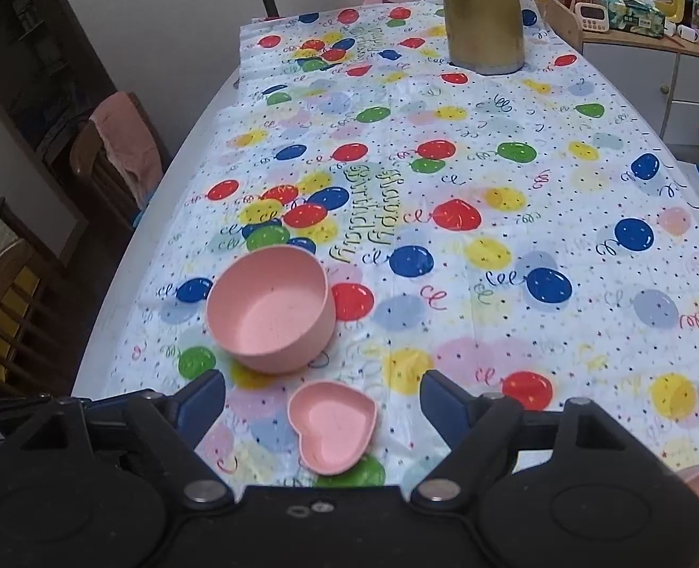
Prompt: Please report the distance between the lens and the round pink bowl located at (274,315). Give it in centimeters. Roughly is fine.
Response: approx. 37 cm

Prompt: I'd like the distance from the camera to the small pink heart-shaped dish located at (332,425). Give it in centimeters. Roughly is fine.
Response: approx. 30 cm

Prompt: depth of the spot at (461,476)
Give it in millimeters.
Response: approx. 61 mm

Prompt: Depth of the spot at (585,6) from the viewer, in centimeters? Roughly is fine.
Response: approx. 56 cm

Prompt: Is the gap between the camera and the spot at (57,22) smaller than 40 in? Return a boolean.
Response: false

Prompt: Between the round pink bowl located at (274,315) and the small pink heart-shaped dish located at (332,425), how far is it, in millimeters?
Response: approx. 123 mm

